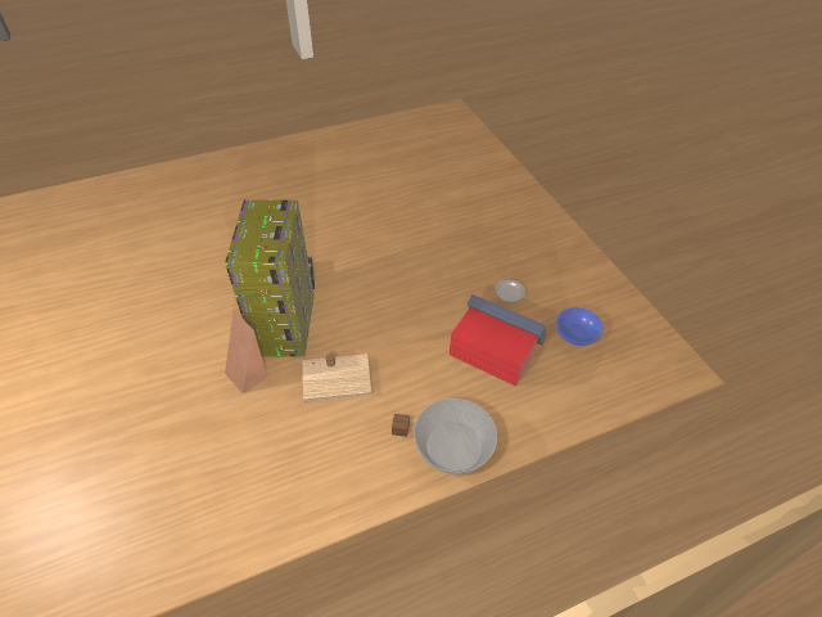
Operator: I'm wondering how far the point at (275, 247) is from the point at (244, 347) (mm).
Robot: 181
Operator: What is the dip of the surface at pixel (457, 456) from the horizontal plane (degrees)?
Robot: 0
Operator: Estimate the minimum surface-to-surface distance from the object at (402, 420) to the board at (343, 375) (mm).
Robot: 64
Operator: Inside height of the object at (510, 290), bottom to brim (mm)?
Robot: 9
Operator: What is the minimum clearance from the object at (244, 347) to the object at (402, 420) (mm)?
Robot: 240
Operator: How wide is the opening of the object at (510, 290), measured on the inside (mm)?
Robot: 55
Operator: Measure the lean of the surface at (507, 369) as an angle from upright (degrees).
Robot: 0
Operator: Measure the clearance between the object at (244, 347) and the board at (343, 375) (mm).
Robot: 62
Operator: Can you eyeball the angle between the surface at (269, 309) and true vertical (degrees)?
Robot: 0
